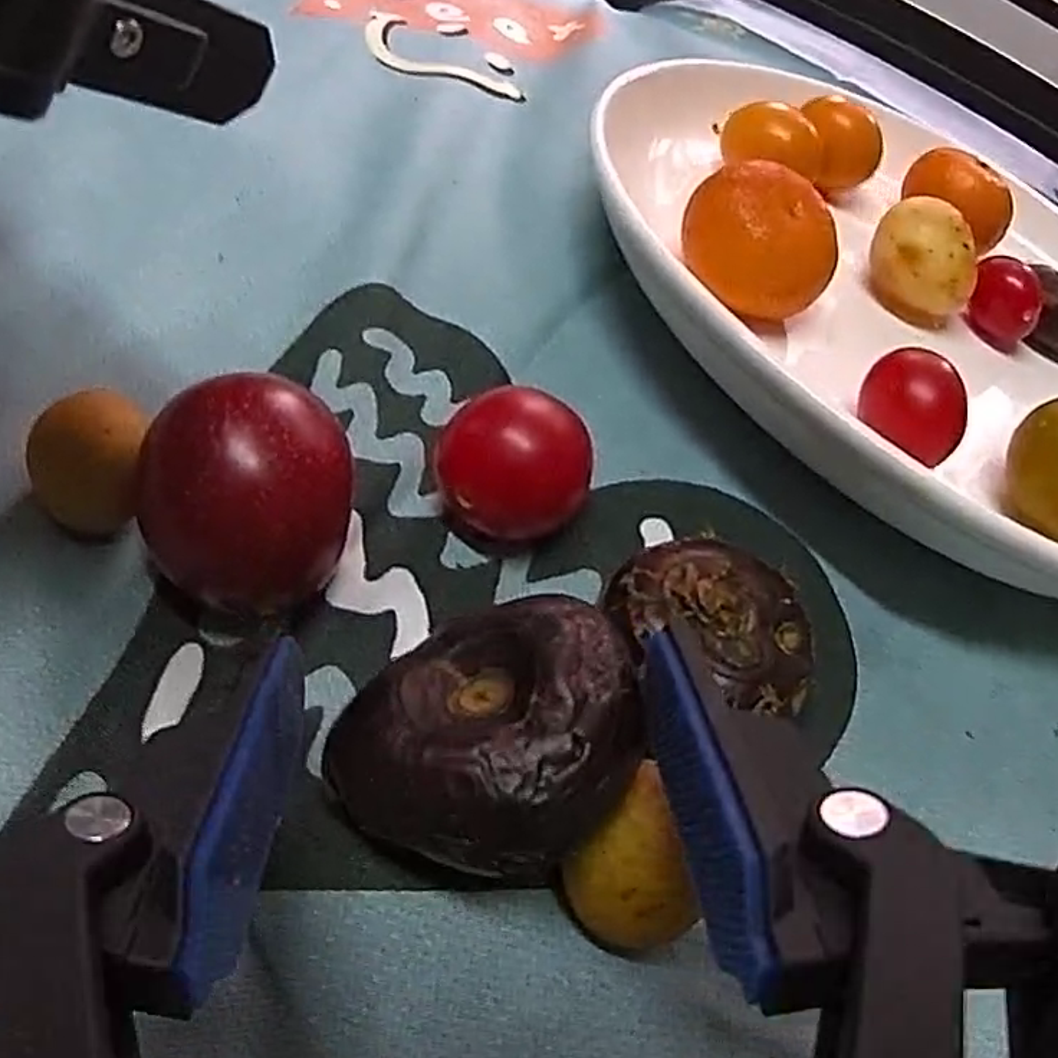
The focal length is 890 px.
Find the distance between the dark red plum and the camera. Report lengths in cm. Answer in JSON.
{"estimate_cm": 13.2}
Let's figure out how wide the red tomato is. Report lengths in cm. Answer in JSON.
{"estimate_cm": 3.1}
Q: distance between the red tomato at <515, 465> and the dark red plum at <246, 483> (cm)? Answer in JSON.
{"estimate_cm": 5.2}
Which is closer to where the photo was taken from, the yellow fruit at <627, 873> or the small brown-orange fruit at <86, 460>? Answer in JSON.
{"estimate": "yellow fruit"}
